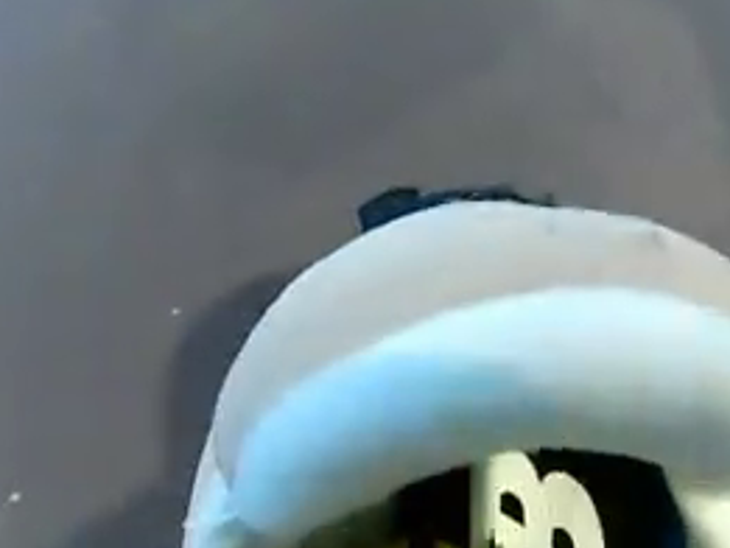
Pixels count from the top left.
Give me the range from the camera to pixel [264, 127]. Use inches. Depth: 6.5 inches.
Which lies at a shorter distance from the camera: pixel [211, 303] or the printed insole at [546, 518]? The printed insole at [546, 518] is closer to the camera.
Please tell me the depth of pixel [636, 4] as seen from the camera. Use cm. Roughly 17.7 centimetres from the viewpoint.
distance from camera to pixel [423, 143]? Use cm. Pixel [423, 143] sits about 16.4 centimetres away.
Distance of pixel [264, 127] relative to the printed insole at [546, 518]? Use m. I'd say 0.127 metres.
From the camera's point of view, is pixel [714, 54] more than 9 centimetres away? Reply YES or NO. YES.
